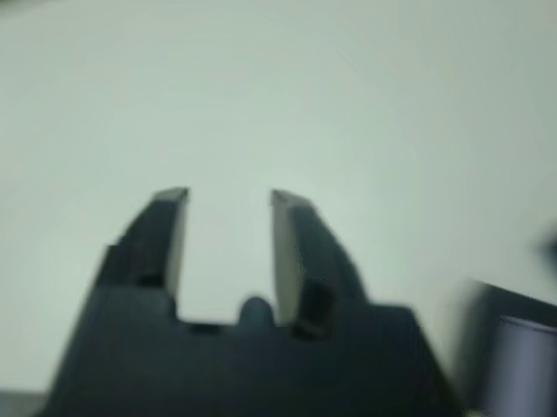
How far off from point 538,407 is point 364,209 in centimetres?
12.2

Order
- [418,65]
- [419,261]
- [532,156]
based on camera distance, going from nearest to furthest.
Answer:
[419,261] < [532,156] < [418,65]

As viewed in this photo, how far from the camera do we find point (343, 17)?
0.378m

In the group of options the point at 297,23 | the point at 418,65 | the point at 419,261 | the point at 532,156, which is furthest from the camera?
the point at 297,23

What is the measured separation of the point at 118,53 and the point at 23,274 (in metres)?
0.264

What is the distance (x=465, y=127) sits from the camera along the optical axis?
27.3cm

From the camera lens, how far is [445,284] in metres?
0.204

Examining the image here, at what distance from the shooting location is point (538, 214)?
22.7 cm

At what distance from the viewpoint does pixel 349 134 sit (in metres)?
0.277

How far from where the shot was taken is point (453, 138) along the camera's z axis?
268 mm

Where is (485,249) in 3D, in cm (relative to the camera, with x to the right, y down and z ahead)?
(10.9, 2.2, 21.6)

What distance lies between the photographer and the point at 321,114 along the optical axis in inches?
11.57

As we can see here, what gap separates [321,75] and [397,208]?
0.482 ft

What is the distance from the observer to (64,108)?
33.0 centimetres

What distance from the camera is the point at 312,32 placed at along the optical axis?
367 millimetres

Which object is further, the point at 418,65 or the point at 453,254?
the point at 418,65

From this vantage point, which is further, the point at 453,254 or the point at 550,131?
the point at 550,131

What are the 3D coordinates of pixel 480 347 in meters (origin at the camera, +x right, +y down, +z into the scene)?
(0.085, 0.060, 0.169)

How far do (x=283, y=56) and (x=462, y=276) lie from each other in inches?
9.49

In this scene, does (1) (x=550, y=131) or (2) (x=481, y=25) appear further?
(2) (x=481, y=25)

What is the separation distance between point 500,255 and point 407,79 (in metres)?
0.159

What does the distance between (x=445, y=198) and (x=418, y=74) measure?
12.3 centimetres

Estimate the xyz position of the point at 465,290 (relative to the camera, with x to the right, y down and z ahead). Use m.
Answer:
(0.093, 0.042, 0.201)
